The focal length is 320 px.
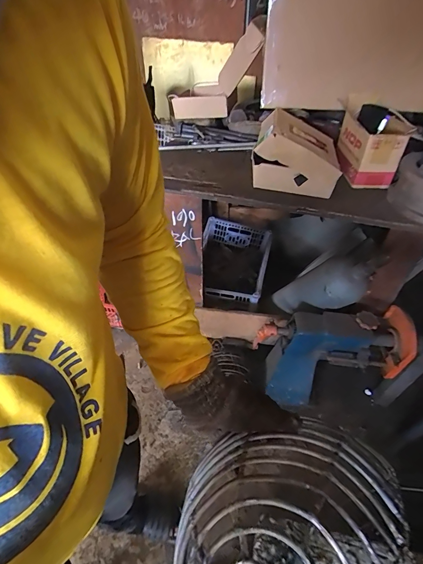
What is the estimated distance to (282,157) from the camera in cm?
78.3

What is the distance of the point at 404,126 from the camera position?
921 millimetres

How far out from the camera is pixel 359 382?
1.36 metres

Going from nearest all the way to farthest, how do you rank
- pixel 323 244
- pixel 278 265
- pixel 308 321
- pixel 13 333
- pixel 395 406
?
pixel 13 333 → pixel 308 321 → pixel 395 406 → pixel 323 244 → pixel 278 265

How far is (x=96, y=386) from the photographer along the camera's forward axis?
0.25 metres

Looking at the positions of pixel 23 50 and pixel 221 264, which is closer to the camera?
pixel 23 50

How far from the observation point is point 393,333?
103.3 cm

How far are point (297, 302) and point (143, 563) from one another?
36.50 inches

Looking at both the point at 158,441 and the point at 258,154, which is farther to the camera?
the point at 158,441

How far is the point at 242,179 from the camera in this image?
3.287 ft

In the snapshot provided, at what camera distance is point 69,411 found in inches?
8.89

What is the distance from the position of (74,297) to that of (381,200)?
2.953ft

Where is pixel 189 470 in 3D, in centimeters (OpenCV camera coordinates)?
(-7.5, 64.5, 109.0)

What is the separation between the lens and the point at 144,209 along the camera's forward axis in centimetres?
32.6

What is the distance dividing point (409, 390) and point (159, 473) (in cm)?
97.0

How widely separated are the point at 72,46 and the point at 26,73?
0.04 m

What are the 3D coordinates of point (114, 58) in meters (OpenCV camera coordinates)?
(-0.058, -0.134, 0.190)

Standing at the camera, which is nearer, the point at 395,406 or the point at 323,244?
the point at 395,406

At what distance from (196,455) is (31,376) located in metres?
1.08

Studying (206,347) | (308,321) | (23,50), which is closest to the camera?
(23,50)

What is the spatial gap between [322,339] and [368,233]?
0.42 meters

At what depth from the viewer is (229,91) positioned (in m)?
1.11

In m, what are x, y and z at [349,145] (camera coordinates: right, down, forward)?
(0.409, -0.405, 0.941)
